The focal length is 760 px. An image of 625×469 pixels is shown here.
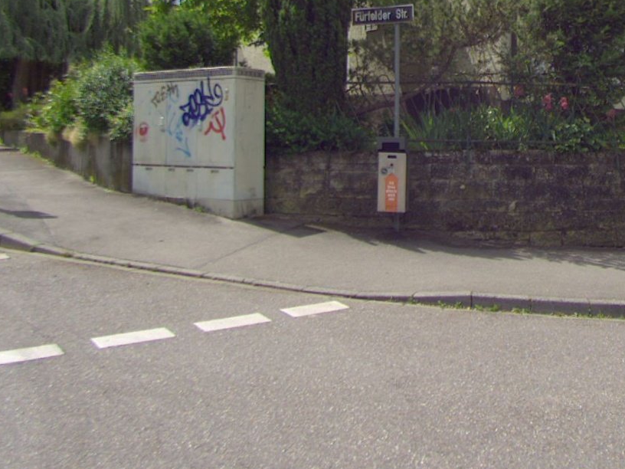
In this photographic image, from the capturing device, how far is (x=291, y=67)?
396 inches

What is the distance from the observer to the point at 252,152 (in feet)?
31.9

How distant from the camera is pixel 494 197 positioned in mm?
9384

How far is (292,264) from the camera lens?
305 inches

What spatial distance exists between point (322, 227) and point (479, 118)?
95.8 inches

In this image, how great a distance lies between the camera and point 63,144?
1386 centimetres

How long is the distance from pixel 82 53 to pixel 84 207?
1206 cm

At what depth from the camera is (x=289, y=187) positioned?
10.3 metres

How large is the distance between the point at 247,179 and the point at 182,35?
2.81 m

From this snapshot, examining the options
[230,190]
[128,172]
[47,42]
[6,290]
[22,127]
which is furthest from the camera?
[47,42]

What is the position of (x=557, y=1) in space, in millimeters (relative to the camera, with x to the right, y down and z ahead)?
(3165, -2904, 9310)

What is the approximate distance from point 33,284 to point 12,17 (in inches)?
585

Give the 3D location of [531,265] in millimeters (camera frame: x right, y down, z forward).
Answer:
(2270, 328, 7735)

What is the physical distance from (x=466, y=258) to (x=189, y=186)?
416 centimetres

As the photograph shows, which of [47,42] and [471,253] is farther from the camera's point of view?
[47,42]

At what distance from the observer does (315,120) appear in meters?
10.0

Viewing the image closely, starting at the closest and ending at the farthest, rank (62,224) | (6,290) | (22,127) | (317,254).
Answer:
(6,290), (317,254), (62,224), (22,127)

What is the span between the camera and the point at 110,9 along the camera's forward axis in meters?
21.0

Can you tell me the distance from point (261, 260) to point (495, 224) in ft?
10.1

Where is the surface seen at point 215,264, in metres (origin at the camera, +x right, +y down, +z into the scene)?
(-0.90, 0.27, 7.77)

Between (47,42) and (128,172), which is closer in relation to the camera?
(128,172)

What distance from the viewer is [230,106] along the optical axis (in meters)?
9.85
